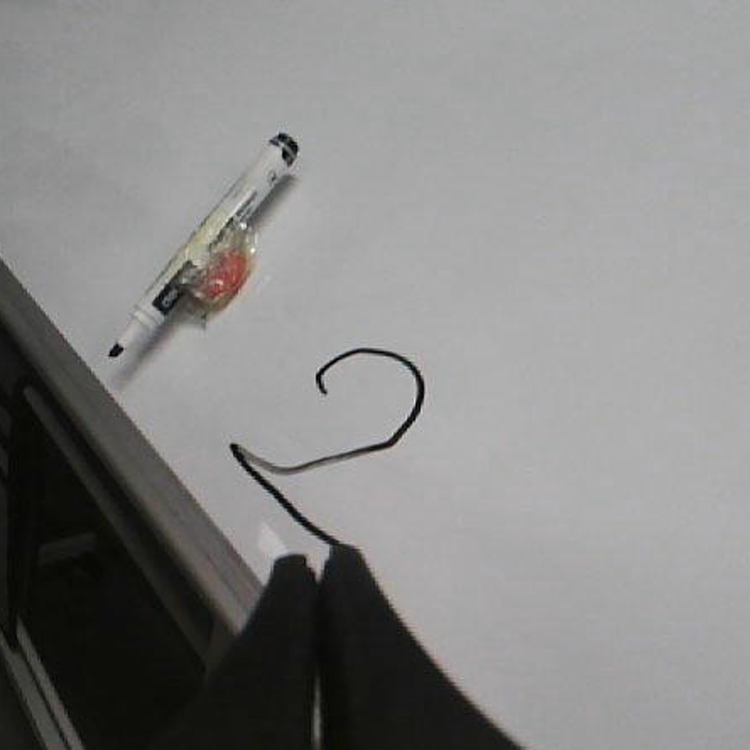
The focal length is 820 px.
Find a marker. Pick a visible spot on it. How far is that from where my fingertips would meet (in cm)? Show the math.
Where the fingertips would meet: at (327, 612), depth ≈ 11.7 cm
Marker: at (276, 159), depth ≈ 39.5 cm
Forward = object depth − fingertip depth = 39.5 − 11.7 = 27.8 cm
Right of the fingertips ≈ -2.3 cm
Down from the fingertips ≈ -14.1 cm
Total distance = √(forward² + right² + down²) = √(27.8² + (-2.3)² + (-14.1)²) = 31.3 cm
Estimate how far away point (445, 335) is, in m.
0.329
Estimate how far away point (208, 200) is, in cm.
43.7
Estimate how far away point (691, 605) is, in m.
0.243
